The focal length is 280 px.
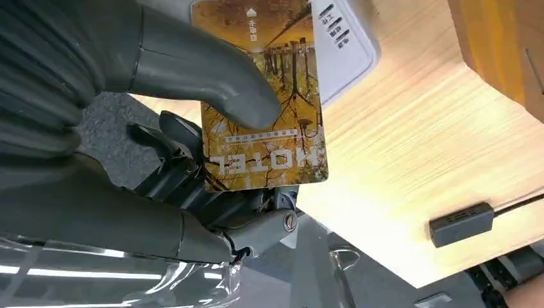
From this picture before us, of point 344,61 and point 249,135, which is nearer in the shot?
point 249,135

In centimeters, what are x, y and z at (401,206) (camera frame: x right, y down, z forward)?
(16.9, 6.6, 36.0)

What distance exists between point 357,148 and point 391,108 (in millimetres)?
50

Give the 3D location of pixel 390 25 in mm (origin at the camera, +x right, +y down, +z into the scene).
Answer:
(84, -93, 196)

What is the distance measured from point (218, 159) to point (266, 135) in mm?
24

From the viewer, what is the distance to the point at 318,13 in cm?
17.2

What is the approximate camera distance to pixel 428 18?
19.7 cm

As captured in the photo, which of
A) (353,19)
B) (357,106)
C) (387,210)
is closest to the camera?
(353,19)

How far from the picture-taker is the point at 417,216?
0.382 meters

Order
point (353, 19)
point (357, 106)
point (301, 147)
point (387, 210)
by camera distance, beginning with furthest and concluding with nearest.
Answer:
1. point (387, 210)
2. point (357, 106)
3. point (353, 19)
4. point (301, 147)

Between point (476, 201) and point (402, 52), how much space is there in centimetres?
29.0

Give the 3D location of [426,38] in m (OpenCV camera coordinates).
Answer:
(0.116, -0.089, 0.207)

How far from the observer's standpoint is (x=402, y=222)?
0.384 meters

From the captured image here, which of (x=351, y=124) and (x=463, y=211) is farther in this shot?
(x=463, y=211)

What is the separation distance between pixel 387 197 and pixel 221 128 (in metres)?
0.281

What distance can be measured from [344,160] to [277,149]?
7.00 inches

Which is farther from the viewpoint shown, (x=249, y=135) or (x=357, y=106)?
(x=357, y=106)

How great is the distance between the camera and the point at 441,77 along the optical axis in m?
0.233

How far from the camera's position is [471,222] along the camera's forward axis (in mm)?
376

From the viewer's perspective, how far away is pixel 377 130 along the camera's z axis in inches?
10.34

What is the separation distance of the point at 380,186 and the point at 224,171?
251mm

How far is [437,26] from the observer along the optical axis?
0.202 meters

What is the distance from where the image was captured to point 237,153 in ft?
0.401
